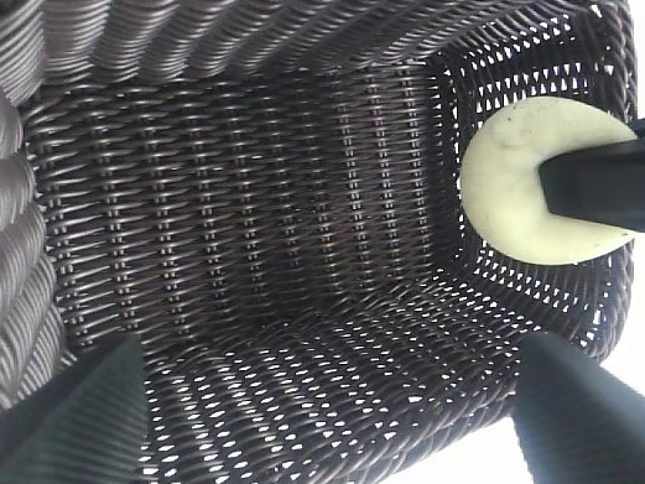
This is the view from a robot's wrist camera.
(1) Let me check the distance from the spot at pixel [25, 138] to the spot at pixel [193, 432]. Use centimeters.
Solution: 13
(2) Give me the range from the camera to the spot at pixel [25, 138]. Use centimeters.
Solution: 26
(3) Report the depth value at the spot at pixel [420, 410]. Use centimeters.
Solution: 27
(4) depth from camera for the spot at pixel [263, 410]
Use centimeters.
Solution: 26
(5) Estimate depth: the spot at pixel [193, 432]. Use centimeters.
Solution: 25
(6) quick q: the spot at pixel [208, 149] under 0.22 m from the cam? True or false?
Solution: false
